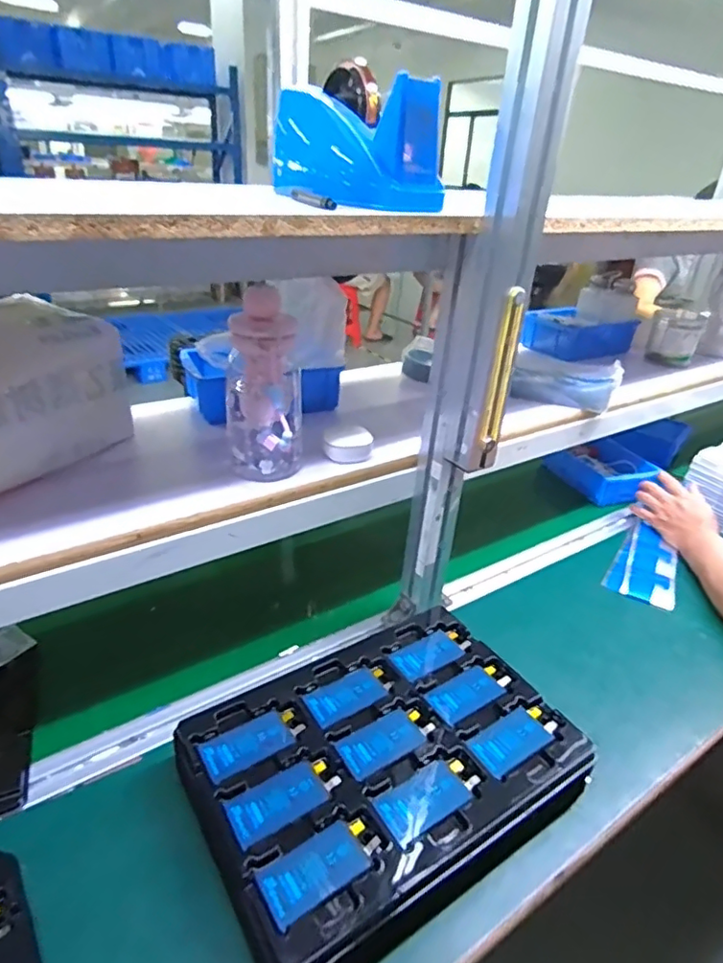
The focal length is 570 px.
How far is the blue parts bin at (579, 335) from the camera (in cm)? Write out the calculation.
Endpoints: (522, 327), (631, 344)
Actual size ≈ 21.5 cm
Size in the image = √((631 - 522)² + (344 - 327)²) = 110 px
Depth = focal length × actual size / size in the image = 570 × 21.5 / 110 = 111.4 cm
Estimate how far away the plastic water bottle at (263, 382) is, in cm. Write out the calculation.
Endpoints: (263, 283), (263, 481)
Actual size ≈ 20.2 cm
Size in the image = 481 - 283 = 198 px
Depth = focal length × actual size / size in the image = 570 × 20.2 / 198 = 58.2 cm
